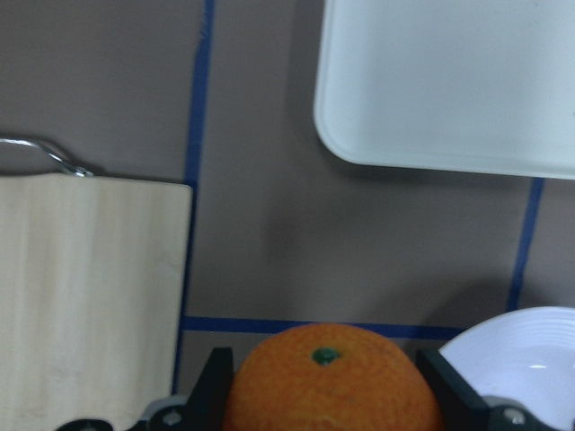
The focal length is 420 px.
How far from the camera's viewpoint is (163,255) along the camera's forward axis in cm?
26.8

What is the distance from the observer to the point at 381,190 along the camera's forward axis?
0.284 metres

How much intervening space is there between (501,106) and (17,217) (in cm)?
32.1

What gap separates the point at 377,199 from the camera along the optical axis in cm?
28.5

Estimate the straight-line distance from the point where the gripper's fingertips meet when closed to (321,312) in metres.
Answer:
0.132

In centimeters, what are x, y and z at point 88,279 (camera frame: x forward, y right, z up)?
(26.3, -12.7, -4.0)

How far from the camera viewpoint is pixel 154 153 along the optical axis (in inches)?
10.40

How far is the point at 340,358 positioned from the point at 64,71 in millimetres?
232

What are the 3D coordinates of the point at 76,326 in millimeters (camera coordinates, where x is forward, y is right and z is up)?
(266, -136, -70)

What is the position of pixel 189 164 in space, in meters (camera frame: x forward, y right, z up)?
(0.267, -0.065, 0.034)

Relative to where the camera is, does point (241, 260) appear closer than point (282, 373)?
No

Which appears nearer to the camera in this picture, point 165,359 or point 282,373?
point 282,373

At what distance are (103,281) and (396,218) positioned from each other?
0.648 feet

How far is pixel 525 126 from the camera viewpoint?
287 millimetres

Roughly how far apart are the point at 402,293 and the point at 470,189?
8.7 centimetres

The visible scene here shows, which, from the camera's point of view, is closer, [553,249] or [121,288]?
[121,288]

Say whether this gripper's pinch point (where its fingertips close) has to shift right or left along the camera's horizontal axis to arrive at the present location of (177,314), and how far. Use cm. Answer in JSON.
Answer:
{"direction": "left", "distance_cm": 8.6}

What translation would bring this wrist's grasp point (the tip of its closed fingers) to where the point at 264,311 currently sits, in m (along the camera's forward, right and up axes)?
(0.126, -0.030, -0.007)

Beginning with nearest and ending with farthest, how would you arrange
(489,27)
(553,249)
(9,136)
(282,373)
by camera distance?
(282,373) → (9,136) → (489,27) → (553,249)

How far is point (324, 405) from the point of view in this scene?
0.447 feet

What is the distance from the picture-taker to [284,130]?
0.271m

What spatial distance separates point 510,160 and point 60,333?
32.1cm

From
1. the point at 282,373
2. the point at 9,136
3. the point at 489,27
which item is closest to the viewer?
the point at 282,373

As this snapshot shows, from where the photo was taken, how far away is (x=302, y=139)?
0.897ft

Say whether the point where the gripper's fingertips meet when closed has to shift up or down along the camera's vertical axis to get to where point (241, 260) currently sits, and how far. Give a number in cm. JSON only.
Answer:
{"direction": "up", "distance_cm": 2.8}

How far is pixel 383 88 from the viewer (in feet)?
0.889

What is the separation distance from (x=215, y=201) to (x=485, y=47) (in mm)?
206
